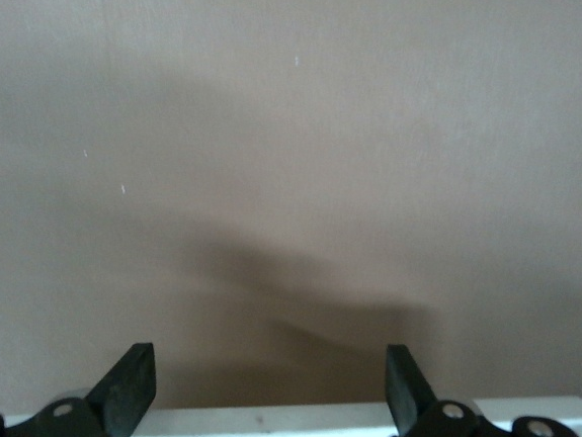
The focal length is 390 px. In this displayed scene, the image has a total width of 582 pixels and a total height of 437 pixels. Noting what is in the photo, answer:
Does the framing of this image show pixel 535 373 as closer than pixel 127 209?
No

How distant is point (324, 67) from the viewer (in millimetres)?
188

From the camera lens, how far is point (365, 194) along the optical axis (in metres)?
0.20

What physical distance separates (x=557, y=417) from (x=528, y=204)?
0.336 ft

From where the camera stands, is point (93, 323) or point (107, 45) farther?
point (93, 323)

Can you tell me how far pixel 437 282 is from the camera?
0.712 feet

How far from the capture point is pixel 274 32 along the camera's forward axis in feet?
0.60

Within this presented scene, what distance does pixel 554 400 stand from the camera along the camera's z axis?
0.17 meters

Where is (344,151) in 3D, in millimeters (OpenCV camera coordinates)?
(27, -34, 199)

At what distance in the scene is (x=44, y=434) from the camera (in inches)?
3.73

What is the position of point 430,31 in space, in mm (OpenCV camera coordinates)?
(66, -88, 184)

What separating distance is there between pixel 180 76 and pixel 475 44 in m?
0.14

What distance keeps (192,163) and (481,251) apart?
0.528 ft

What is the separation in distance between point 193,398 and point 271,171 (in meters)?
0.15

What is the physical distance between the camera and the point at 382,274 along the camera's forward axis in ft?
0.71

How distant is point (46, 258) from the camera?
0.702ft

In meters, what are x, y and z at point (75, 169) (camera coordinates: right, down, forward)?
(-0.111, -0.025, 0.202)

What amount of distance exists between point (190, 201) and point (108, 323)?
0.09 meters

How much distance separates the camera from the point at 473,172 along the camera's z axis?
7.91 inches

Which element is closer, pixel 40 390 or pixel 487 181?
pixel 487 181

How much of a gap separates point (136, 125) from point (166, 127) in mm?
15
